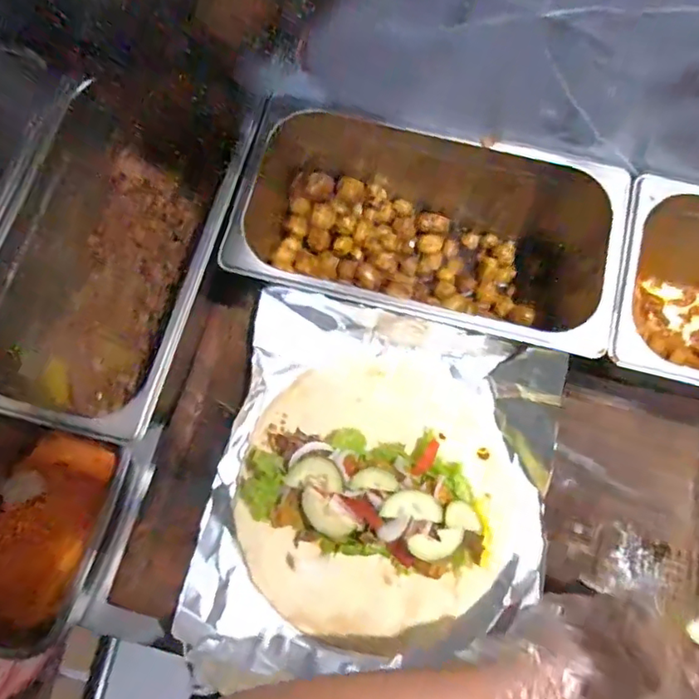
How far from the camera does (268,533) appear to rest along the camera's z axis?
1.571ft

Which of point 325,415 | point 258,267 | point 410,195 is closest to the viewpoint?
point 258,267

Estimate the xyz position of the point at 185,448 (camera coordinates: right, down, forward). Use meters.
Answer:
(-0.150, 0.091, 0.504)

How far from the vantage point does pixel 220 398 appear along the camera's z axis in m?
0.51

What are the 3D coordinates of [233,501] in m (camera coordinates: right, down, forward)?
(-0.102, 0.134, 0.484)

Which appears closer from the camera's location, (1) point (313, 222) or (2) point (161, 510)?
(2) point (161, 510)

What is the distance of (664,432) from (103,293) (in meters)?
0.55

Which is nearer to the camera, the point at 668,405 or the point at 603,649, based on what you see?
the point at 603,649

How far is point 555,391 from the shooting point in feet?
1.60

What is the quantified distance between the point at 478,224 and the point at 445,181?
6.0cm

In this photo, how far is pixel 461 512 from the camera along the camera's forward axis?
0.46 m

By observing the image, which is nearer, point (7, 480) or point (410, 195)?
point (7, 480)

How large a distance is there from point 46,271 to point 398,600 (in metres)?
0.41

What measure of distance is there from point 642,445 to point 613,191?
0.24m

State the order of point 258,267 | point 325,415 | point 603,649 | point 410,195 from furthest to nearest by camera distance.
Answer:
point 410,195 → point 325,415 → point 258,267 → point 603,649

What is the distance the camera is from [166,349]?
0.42 m

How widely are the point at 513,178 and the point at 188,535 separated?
46.4cm

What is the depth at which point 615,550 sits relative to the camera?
48.9cm

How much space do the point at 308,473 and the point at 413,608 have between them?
0.474ft

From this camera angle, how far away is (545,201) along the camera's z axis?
57.0 centimetres

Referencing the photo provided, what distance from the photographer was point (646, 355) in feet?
1.44

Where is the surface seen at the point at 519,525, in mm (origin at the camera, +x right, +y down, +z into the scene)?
(151, 156, 490)

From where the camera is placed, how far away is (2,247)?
436 millimetres
